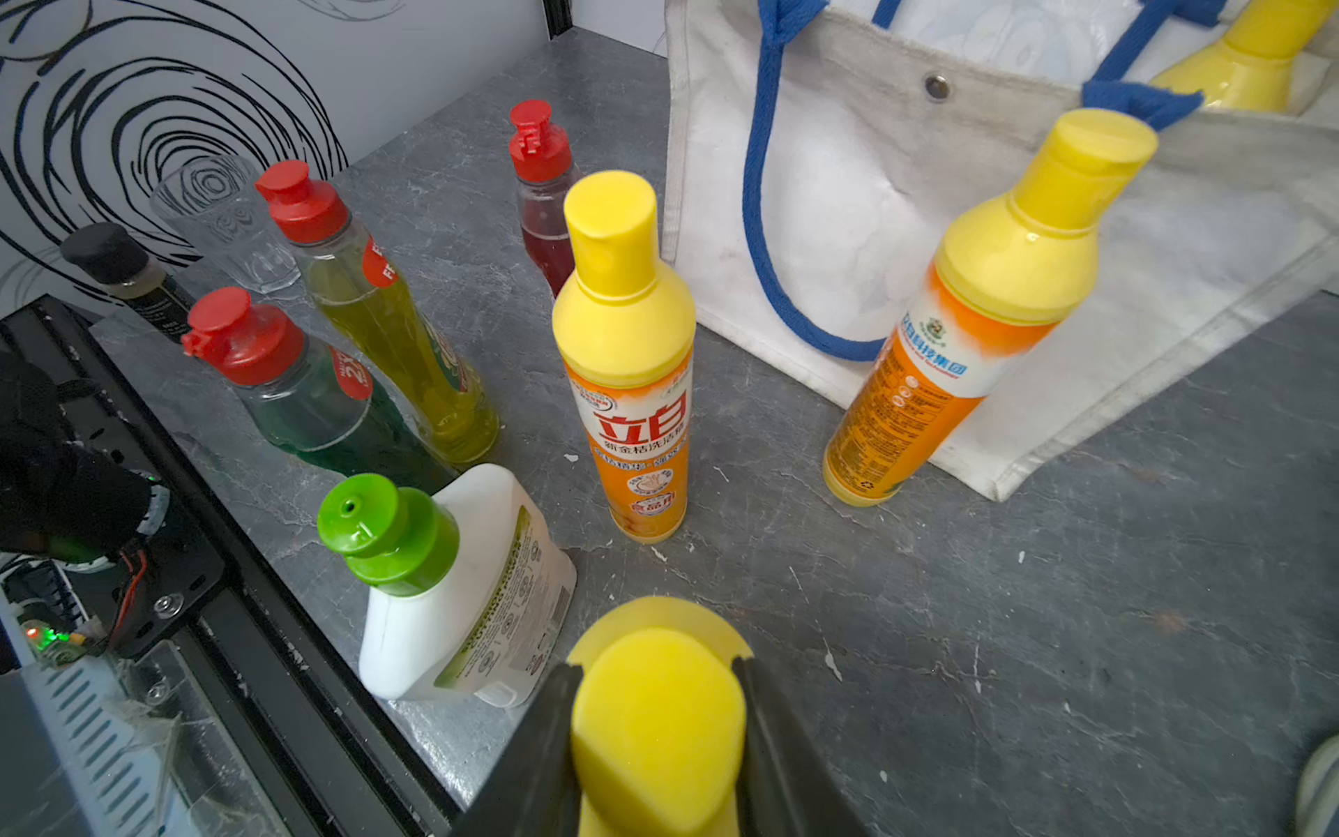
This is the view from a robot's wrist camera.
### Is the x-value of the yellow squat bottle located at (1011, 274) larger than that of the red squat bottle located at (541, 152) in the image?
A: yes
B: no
A

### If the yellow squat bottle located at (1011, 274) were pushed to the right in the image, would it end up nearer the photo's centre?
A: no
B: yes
A

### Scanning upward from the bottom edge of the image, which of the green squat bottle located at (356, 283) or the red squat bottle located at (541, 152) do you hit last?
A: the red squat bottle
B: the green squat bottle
A

